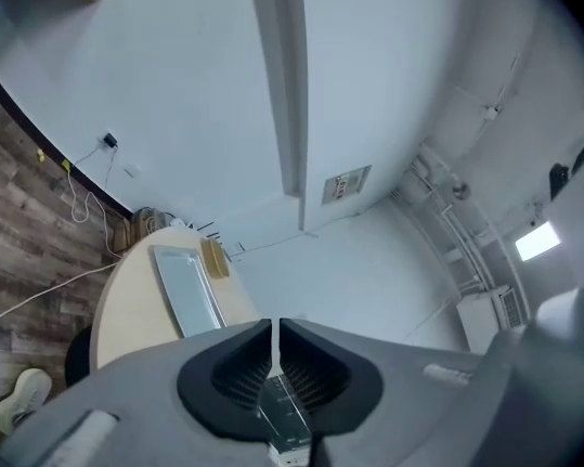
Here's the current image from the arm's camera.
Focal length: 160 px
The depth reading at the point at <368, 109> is 3.2 feet.
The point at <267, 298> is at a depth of 5.9 feet.
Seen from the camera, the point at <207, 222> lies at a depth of 4.7 feet.
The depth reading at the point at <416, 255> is 6.7 feet.
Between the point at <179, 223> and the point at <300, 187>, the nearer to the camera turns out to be the point at <179, 223>.
